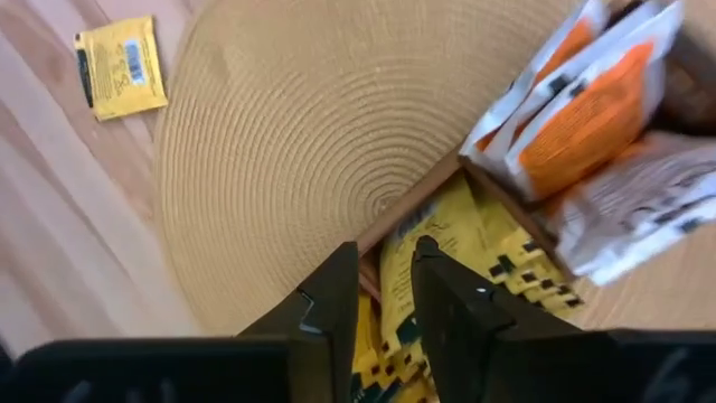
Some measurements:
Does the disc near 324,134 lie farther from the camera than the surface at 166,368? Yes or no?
yes

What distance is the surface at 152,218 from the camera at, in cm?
Around 28 cm.

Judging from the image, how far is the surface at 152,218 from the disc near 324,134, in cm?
Roughly 16 cm in a straight line.

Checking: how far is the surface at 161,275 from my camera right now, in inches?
I'd estimate 11 in.

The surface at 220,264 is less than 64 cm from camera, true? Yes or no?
yes

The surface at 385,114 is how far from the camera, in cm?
Its depth is about 22 cm.

